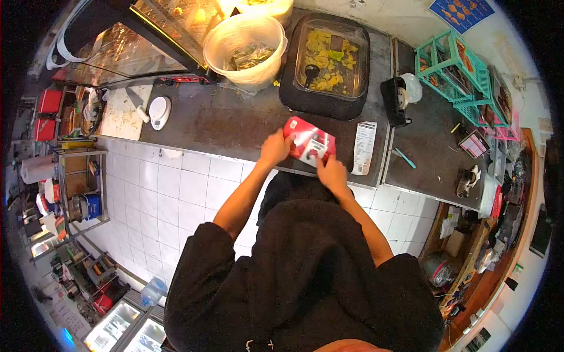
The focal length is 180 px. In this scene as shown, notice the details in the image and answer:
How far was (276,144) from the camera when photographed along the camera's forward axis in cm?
51.7

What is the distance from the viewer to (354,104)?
0.616m

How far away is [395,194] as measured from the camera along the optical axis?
4.793 feet

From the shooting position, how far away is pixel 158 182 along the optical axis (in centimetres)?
142.8

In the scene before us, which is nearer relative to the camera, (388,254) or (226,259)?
(226,259)

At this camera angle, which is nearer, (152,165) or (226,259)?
(226,259)

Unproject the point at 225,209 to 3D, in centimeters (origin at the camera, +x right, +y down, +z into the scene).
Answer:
(-13.5, 7.1, 41.4)

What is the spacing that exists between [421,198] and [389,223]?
17.56 inches

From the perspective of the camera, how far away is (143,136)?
0.646 meters

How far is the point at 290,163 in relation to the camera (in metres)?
0.668

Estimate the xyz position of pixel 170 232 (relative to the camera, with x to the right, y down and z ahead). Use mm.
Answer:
(-1138, 530, 1525)

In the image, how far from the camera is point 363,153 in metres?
0.648

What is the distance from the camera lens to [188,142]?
65.7 cm

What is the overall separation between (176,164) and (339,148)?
1.384 m

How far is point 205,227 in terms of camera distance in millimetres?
378

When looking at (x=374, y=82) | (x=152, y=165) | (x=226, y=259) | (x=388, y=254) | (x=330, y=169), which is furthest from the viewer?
(x=152, y=165)

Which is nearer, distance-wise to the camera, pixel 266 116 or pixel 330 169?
pixel 330 169

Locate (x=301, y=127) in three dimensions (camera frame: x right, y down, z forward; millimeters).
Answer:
(62, -169, 564)

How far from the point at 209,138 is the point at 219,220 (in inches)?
15.32

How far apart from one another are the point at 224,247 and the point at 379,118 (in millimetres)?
704

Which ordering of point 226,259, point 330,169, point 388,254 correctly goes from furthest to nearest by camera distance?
point 330,169
point 388,254
point 226,259

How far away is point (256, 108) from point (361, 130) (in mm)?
415

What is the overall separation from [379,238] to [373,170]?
33.5cm
